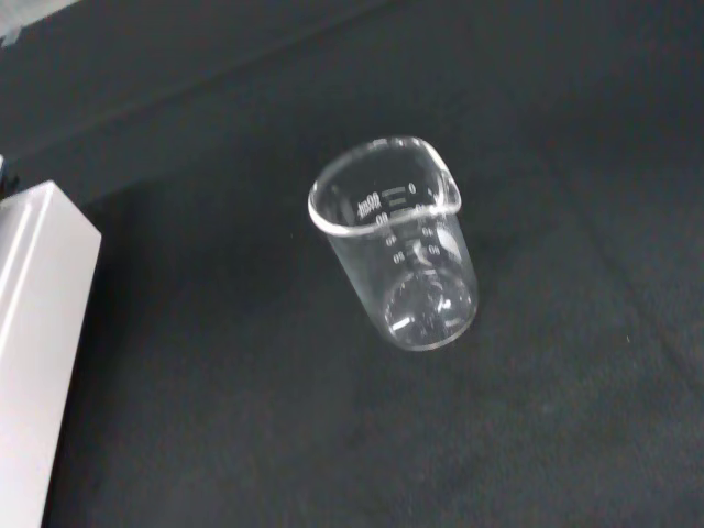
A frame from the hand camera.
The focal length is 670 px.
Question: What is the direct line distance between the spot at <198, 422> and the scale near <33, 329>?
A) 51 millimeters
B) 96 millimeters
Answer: B

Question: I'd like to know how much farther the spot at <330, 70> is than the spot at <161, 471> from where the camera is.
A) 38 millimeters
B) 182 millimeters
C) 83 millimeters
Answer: B

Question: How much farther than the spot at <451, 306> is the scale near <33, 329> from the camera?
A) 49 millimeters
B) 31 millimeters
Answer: A

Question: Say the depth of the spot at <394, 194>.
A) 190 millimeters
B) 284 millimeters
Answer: B

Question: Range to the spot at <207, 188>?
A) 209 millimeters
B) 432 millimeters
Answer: B

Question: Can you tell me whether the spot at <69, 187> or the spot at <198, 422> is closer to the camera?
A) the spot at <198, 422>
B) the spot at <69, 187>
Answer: A

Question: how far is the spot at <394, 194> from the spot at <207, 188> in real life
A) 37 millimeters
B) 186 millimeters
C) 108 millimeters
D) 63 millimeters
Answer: B

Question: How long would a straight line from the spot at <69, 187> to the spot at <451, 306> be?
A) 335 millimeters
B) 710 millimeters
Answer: A

